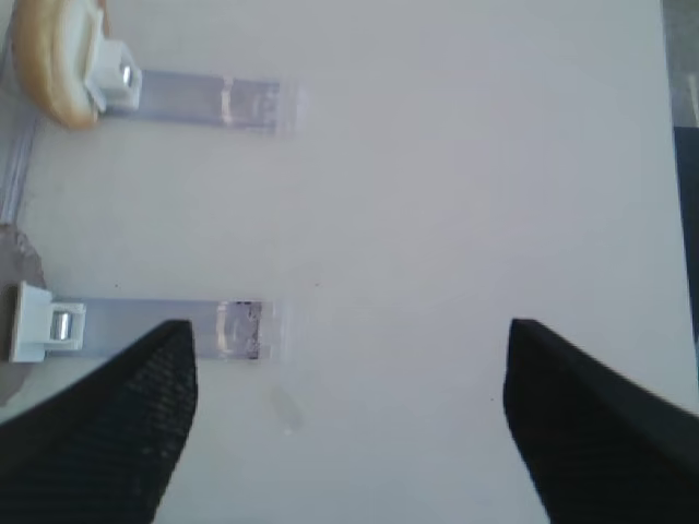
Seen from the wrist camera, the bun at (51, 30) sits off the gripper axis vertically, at 3 inches up.
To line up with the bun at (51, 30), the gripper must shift left.
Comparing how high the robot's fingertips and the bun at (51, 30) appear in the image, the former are lower.
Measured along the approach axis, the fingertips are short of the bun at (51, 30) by 7 inches.
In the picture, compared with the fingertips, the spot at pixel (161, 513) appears lower.
